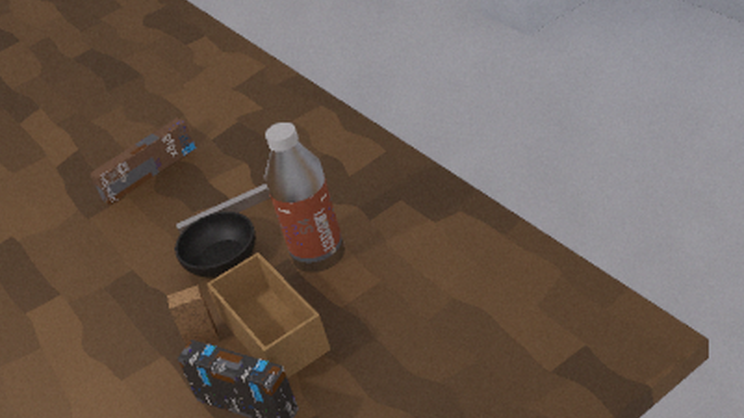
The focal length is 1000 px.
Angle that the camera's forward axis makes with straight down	50°
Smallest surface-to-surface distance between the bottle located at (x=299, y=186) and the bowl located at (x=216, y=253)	3.7 centimetres
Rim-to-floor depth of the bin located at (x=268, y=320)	4.6 centimetres
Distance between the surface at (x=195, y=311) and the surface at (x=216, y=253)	14.0 centimetres
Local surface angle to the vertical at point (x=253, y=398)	0°
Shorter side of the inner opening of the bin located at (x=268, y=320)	5.5 centimetres
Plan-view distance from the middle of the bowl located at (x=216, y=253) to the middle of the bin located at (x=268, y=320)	13.8 centimetres
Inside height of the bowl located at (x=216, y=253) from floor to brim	2.7 centimetres
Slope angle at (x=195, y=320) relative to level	90°
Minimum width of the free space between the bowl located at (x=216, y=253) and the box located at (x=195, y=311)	6.0 centimetres
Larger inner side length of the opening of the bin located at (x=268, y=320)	11.3 centimetres
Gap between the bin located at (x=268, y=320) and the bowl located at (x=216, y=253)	3.3 centimetres
